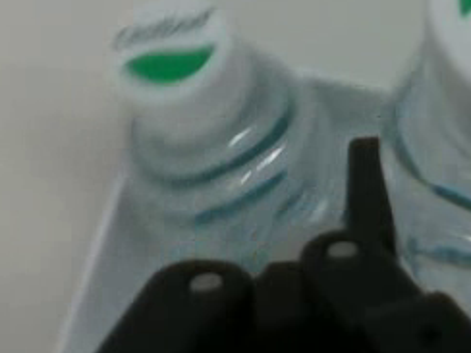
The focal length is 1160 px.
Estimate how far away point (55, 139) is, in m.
0.488
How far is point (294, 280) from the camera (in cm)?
15.0
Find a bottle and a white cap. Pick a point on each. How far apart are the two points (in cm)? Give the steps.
Bottle: at (236, 170), depth ≈ 29.6 cm
White cap: at (180, 56), depth ≈ 27.2 cm
Gap in the image plane ≈ 3.1 cm
Depth gap = 29.6 - 27.2 = 2.4 cm
Distance = sqrt(gap in the image plane^2 + depth gap^2) = sqrt(3.1^2 + 2.4^2) = 3.9 cm
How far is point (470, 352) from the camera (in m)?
0.113
